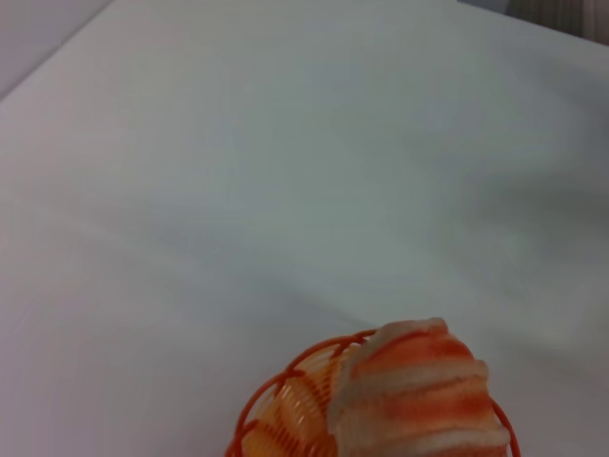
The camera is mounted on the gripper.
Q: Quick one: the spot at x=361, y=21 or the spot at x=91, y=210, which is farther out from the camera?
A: the spot at x=361, y=21
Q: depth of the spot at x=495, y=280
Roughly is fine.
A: 0.39 m
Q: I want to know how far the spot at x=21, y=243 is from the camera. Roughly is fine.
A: 0.36 m
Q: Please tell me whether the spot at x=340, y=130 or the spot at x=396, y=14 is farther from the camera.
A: the spot at x=396, y=14
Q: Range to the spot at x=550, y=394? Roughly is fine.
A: 0.34 m
